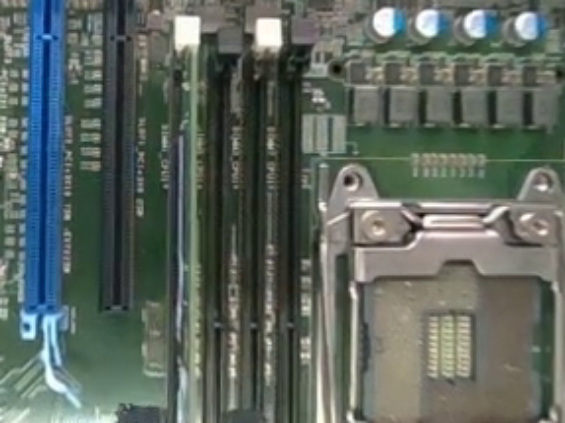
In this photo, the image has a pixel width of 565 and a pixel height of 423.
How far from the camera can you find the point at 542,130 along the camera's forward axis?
243mm

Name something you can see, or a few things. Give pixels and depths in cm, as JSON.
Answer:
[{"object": "ram", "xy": [191, 313], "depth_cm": 22.2}, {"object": "CPU socket", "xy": [443, 343], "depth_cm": 23.7}]

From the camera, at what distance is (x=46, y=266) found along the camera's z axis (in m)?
0.209

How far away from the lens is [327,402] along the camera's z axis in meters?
0.232

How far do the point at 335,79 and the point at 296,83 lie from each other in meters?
0.014

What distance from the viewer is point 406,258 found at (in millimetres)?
229

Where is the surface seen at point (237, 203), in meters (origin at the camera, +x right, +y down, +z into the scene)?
(-0.013, -0.002, 0.224)

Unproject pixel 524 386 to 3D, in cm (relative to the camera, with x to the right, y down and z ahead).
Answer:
(6.8, 5.0, 24.2)

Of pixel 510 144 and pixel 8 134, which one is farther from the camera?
pixel 510 144

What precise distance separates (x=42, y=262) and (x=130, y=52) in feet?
0.212

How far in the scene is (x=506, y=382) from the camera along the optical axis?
0.791ft

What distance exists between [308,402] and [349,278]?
0.037 meters

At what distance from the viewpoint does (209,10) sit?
0.722 feet

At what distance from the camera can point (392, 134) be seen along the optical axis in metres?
0.234

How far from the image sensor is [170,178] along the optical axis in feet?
0.729

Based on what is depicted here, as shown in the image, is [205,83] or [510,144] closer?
[205,83]
